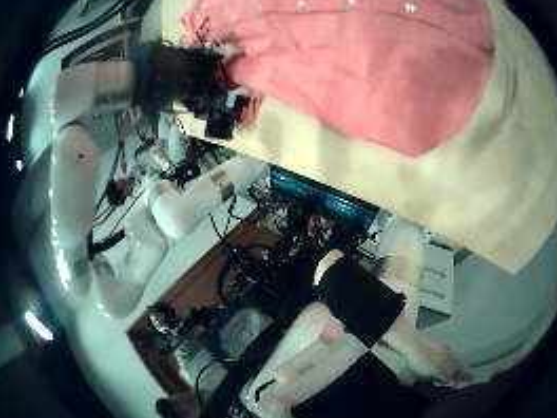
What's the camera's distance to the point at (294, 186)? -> 0.45m.
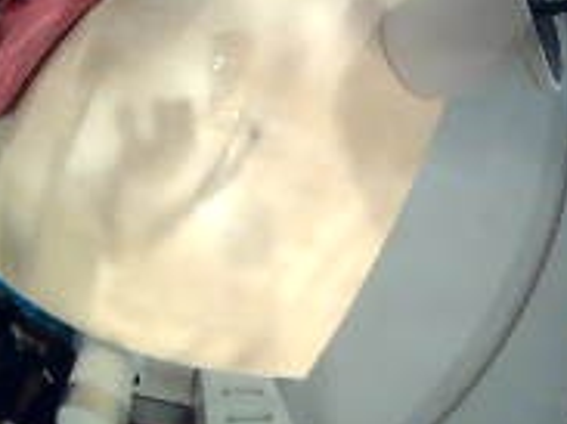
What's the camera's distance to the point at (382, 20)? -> 0.26m.
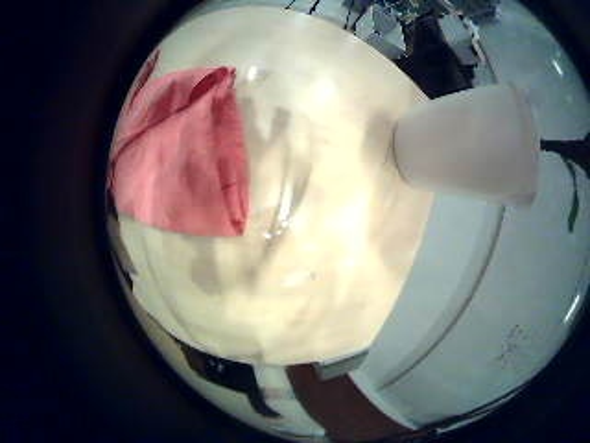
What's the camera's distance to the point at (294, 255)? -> 0.17m.
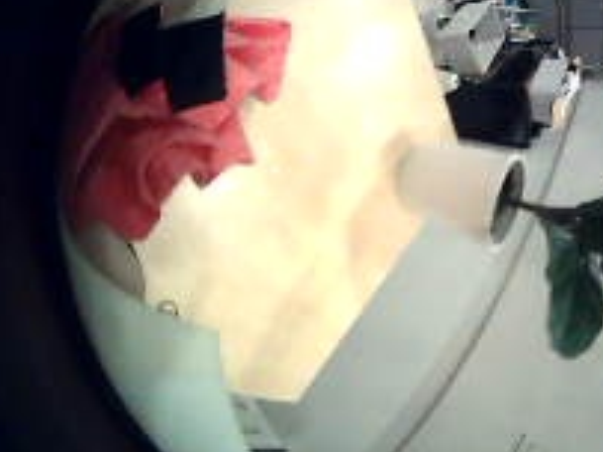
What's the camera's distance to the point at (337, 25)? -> 0.26m.
